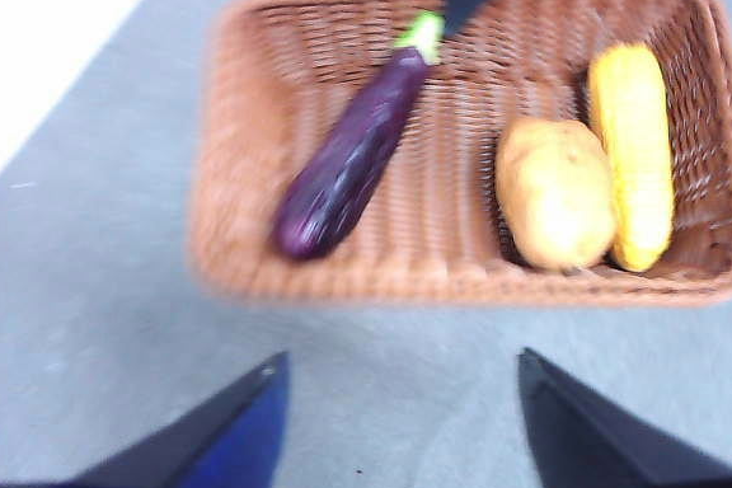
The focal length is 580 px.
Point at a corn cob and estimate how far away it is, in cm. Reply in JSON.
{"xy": [632, 151], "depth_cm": 34.3}
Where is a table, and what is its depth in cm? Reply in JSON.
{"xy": [103, 329], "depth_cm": 53.7}
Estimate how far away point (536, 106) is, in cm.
41.4
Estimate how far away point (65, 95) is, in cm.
68.1
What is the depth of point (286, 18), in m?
0.386
